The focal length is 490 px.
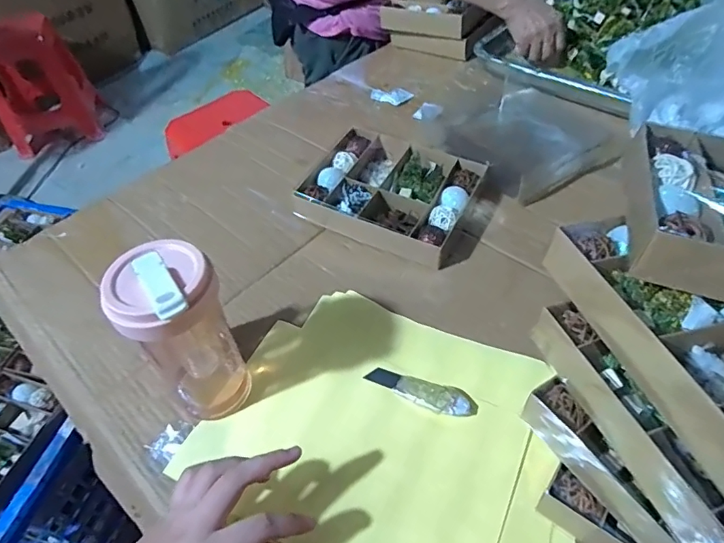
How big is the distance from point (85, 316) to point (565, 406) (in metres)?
0.52

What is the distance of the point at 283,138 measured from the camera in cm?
72.7

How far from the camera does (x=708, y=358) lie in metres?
0.31

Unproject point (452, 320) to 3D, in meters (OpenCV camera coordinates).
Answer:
(0.099, 0.054, 0.534)

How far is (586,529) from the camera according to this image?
0.39 metres

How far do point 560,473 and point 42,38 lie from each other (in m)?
2.49

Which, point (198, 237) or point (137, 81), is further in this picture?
point (137, 81)

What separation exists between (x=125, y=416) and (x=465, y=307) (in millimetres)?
371

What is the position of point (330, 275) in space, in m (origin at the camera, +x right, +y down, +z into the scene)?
(-0.038, 0.004, 0.588)

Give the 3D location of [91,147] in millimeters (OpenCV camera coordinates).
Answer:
(-1212, -553, 2177)

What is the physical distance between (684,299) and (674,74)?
1.426ft

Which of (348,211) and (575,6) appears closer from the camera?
(348,211)

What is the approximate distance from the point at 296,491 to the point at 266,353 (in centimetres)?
15.1

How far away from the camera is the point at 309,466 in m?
0.43

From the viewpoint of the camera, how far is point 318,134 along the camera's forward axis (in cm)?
73.0

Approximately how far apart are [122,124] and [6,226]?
1.16 metres

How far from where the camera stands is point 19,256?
2.097 feet

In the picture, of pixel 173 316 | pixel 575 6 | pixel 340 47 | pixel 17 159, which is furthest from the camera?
pixel 17 159

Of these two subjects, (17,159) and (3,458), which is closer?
(3,458)

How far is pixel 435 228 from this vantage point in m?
0.59

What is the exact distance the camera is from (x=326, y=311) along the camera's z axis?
0.55 metres

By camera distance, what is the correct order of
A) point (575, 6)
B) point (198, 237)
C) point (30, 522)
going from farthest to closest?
point (575, 6)
point (30, 522)
point (198, 237)

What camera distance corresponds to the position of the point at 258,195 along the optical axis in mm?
671
